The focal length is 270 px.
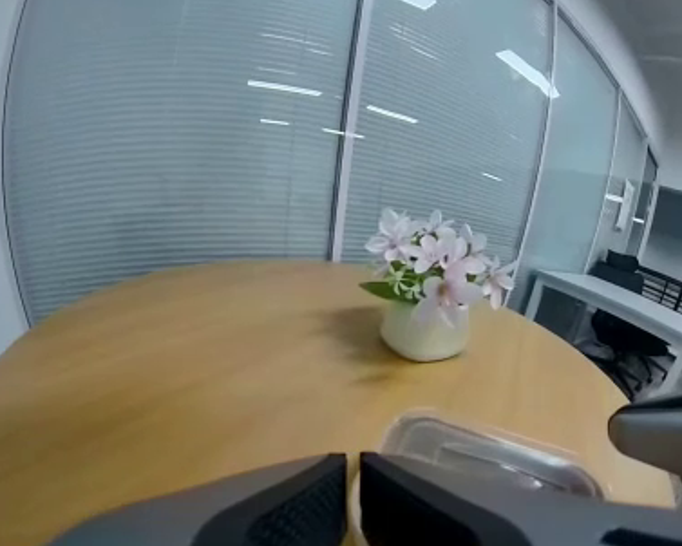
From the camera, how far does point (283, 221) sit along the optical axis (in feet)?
2.855

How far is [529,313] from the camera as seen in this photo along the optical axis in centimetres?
150.2

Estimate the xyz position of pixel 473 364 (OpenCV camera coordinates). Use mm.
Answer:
(188, 125, 345)

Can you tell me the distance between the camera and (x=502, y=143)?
1113mm

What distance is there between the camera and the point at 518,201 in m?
1.256

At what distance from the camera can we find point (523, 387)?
11.59 inches

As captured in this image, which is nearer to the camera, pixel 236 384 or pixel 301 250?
pixel 236 384

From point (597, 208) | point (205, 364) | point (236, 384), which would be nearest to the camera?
point (236, 384)

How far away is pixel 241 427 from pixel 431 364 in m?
0.246

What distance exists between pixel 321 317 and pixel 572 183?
1.904m

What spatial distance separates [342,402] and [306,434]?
0.184ft

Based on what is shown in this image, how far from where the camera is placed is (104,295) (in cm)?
45.4

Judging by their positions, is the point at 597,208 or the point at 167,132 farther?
the point at 597,208

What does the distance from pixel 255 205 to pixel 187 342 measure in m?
0.580

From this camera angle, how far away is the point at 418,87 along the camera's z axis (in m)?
0.900

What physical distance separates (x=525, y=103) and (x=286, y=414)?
1.603 metres

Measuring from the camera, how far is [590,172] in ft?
4.854

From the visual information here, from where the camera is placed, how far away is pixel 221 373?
10.80 inches

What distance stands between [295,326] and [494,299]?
28.3 centimetres

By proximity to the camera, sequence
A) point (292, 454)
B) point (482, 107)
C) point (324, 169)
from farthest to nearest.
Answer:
point (482, 107)
point (324, 169)
point (292, 454)

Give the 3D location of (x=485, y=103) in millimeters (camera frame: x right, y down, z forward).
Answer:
(593, -742, 1020)

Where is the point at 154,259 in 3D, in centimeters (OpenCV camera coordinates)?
(-55.4, -5.8, 74.4)

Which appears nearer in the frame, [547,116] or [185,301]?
[185,301]
